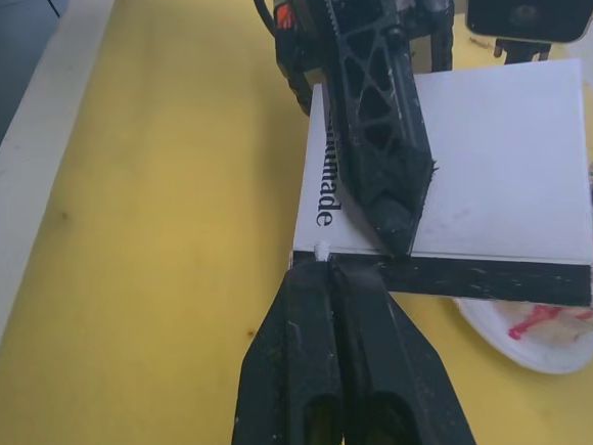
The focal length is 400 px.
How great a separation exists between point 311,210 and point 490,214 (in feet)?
0.179

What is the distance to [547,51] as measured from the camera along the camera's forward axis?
0.169 meters

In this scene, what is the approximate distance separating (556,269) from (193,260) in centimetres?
13.9

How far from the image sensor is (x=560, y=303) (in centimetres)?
10.4

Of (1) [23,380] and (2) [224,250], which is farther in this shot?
(2) [224,250]

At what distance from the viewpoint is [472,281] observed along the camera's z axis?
11.2 centimetres

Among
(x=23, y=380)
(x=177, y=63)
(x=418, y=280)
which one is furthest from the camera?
(x=177, y=63)

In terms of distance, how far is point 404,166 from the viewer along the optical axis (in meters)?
0.118

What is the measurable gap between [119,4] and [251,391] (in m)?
0.285

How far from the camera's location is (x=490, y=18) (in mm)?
162

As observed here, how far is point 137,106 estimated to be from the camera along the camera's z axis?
0.219m

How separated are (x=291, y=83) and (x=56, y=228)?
4.61 inches

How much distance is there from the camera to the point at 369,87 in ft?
0.413

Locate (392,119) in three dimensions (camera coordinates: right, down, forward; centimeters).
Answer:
(2.9, -3.1, 12.1)

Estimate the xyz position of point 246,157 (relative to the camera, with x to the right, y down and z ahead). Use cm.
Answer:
(-2.8, -3.7, 22.6)

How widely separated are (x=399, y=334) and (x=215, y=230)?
0.140 meters

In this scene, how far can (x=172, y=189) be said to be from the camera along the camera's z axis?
0.650 ft

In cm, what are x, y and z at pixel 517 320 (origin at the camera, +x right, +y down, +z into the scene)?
(11.6, 5.1, 20.8)

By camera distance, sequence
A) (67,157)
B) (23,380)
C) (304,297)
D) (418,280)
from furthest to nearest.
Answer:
(67,157)
(23,380)
(418,280)
(304,297)

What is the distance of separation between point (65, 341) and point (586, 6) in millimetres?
229

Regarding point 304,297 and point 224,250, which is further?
point 224,250

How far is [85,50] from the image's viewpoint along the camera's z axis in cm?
23.1

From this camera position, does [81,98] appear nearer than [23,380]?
No
